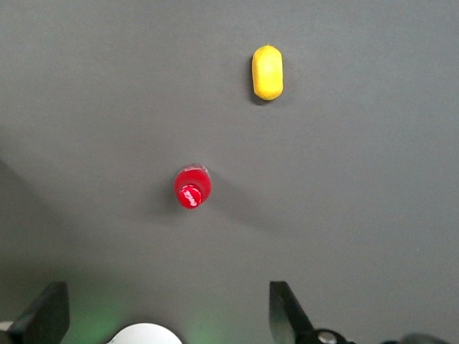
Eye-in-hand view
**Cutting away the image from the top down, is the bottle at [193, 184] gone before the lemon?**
No.

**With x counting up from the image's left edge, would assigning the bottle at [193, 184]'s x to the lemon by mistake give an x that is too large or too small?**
Too small.

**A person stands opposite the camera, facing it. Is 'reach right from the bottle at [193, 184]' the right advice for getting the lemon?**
No.

